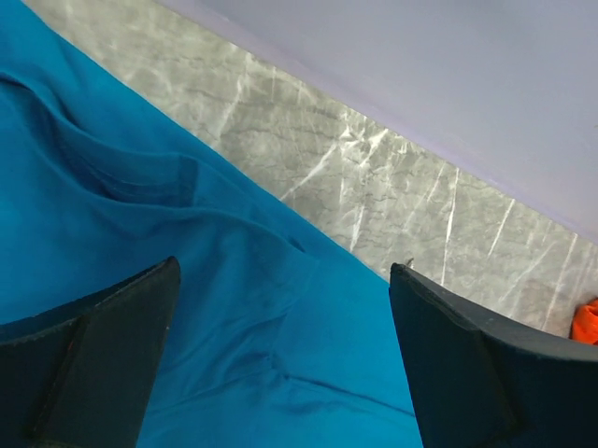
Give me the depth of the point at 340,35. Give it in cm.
17.7 centimeters from the camera.
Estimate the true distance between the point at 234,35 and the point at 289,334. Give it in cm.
approx 17.0 centimeters
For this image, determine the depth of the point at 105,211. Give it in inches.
The depth is 6.4 inches.
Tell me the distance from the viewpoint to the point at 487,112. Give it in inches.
Maybe 8.4 inches.
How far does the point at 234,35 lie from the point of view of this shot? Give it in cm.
I'd say 19.0 centimeters.
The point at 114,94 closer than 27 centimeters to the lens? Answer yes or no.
yes
